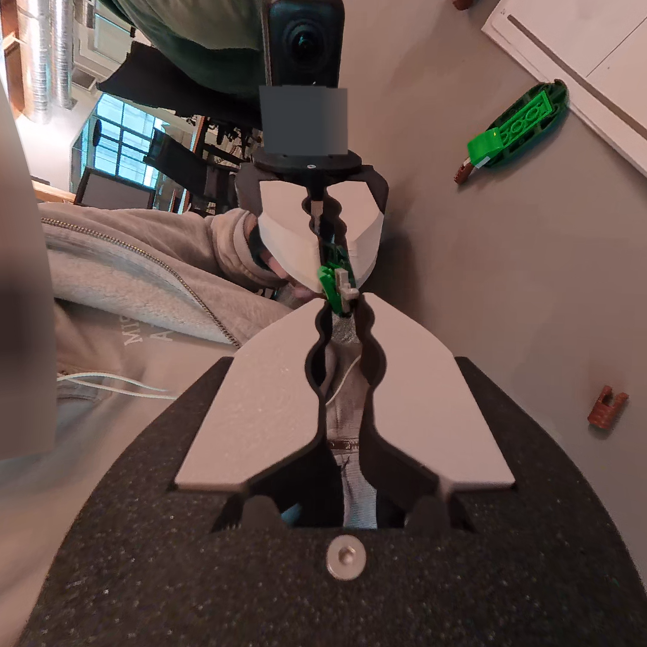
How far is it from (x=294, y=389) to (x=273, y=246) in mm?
101

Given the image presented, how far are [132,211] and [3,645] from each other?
33.4cm

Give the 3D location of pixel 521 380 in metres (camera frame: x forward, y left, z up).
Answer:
(0.144, -0.091, -0.025)

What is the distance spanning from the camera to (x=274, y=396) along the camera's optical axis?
8.3 centimetres

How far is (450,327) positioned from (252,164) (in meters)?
0.16

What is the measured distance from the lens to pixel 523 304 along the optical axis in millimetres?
150

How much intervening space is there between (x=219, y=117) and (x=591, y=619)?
1050mm

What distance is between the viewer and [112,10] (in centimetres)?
71.4

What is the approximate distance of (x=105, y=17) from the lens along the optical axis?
5.10m

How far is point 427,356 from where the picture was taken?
93 mm

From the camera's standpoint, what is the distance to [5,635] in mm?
172

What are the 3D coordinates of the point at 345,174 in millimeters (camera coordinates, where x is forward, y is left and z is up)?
(216, -16, 97)

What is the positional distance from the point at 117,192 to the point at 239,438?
202.8 cm

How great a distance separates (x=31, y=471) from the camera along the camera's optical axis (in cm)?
21.1

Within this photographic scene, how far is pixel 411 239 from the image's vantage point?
23.1 centimetres

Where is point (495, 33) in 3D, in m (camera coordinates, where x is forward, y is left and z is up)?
(0.197, -0.106, 0.178)

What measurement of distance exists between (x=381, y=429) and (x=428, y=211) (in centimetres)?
19.0

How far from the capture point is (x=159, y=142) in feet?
7.63
